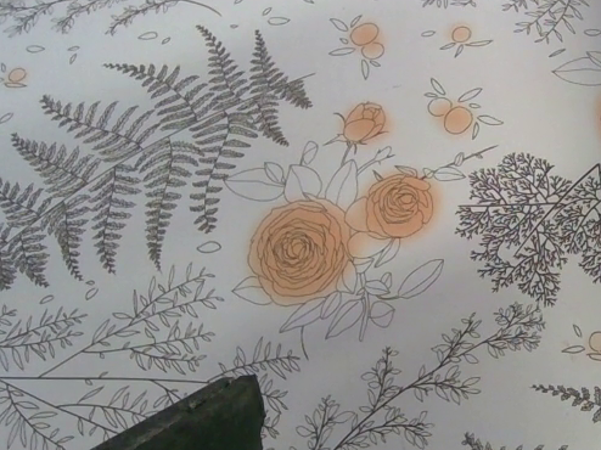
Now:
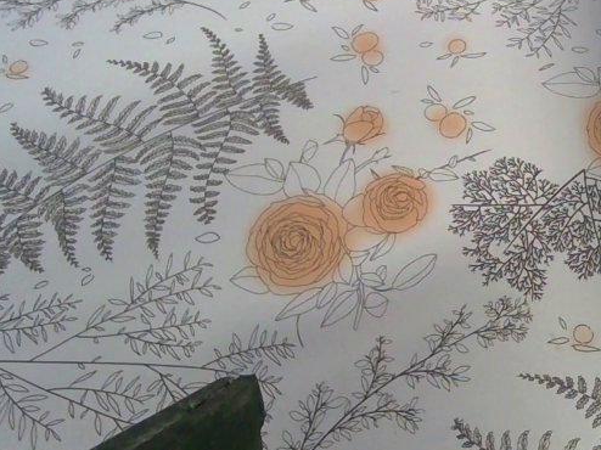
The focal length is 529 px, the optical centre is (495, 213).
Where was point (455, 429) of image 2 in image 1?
[466, 445]
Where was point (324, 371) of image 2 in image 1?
[329, 384]
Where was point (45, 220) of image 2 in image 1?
[48, 233]
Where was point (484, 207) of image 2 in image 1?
[493, 207]
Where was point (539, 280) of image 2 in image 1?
[552, 284]
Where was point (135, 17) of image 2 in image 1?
[130, 17]
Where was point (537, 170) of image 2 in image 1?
[548, 166]
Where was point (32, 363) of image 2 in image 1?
[40, 379]
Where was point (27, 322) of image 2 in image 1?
[34, 338]
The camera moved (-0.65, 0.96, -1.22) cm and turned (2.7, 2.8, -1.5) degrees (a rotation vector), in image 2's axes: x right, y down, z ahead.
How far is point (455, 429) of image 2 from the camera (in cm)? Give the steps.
In image 1: (466, 445)
Lens distortion: small
Without the rotation = (466, 445) rotated by (-2.7, -2.8, 1.5) degrees = (432, 475)
Parallax in y = 475 - 429 = 46 px
Pixels from centre = 475 - 213 = 262 px
Depth = (focal length · move down - pixels from centre · move ahead) / parallax = (529 · 0.96 - 262 · (-1.22)) / 46 = (507.84 - (-319.64)) / 46 = 827.48 / 46 = 18.0 cm
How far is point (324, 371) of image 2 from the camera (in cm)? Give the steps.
In image 1: (329, 384)
Lens distortion: small
Without the rotation = (329, 384) rotated by (-2.7, -2.8, 1.5) degrees = (292, 410)
Parallax in y = 410 - 371 = 39 px
Pixels from centre = 410 - 213 = 197 px
Depth = (focal length · move down - pixels from centre · move ahead) / parallax = (529 · 0.96 - 197 · (-1.22)) / 39 = (507.84 - (-240.34)) / 39 = 748.18 / 39 = 19.2 cm
